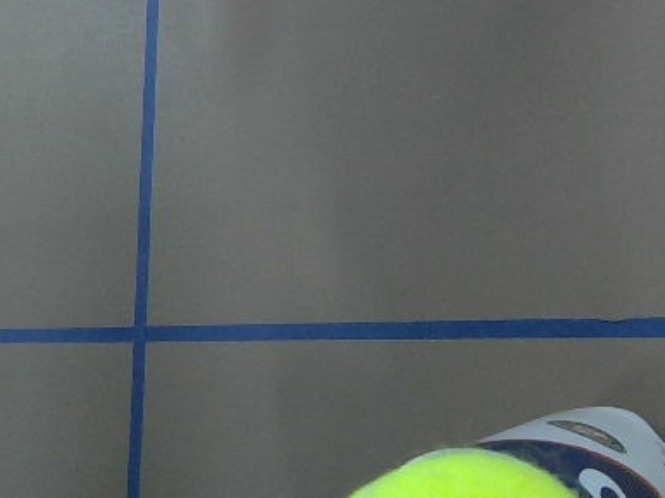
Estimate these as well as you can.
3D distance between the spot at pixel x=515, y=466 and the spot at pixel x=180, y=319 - 39.7 centimeters
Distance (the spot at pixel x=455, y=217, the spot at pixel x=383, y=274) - 5.5 centimeters
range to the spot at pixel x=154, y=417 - 53.4 centimeters
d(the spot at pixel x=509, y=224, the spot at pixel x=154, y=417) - 26.5 centimeters
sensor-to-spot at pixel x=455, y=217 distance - 44.8 centimeters
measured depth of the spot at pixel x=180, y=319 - 53.2 centimeters
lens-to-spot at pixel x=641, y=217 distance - 40.0 centimeters
